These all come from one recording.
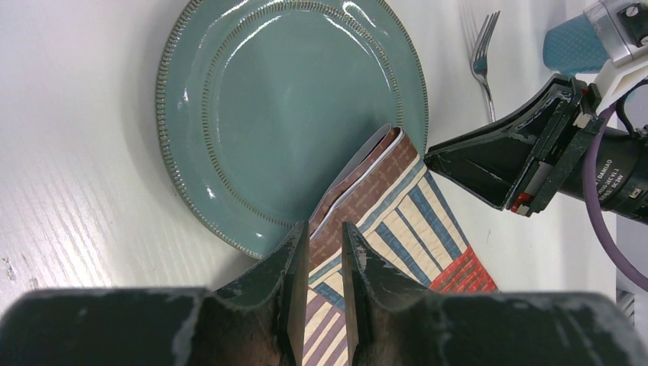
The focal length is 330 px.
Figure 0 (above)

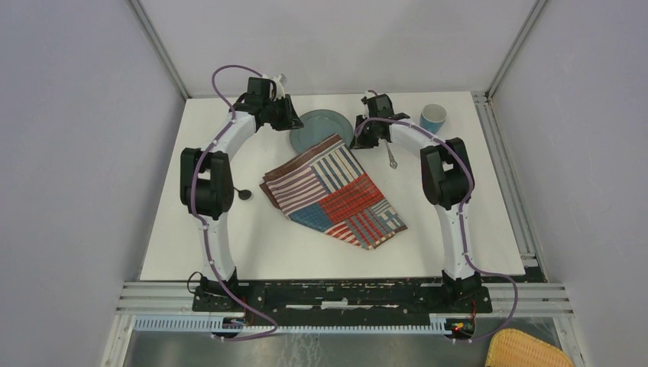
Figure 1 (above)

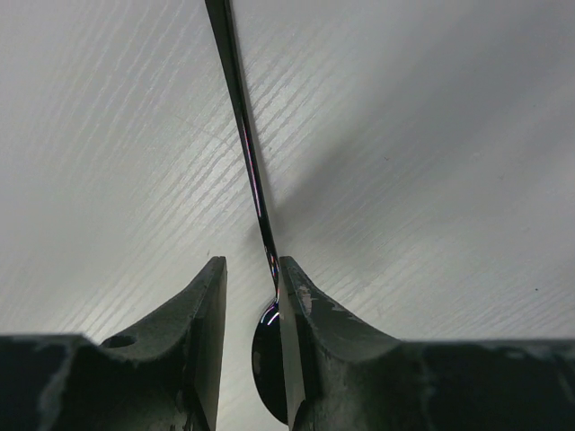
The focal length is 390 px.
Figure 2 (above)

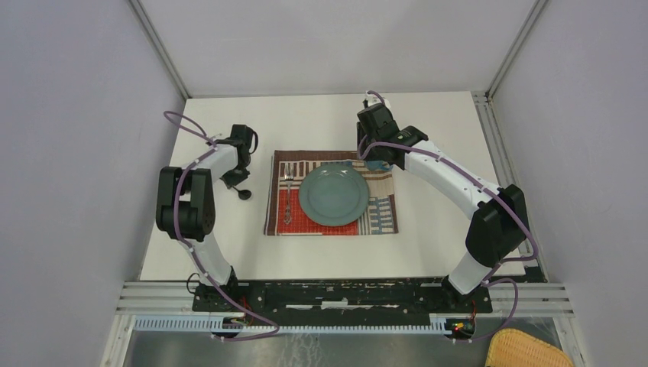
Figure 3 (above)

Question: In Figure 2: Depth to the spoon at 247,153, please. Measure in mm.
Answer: 153mm

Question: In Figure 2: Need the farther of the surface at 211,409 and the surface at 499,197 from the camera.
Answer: the surface at 499,197

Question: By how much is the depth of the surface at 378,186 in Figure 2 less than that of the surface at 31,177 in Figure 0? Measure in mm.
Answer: 29mm

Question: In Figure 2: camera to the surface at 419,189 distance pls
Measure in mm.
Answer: 148mm

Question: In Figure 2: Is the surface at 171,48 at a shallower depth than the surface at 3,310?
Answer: yep

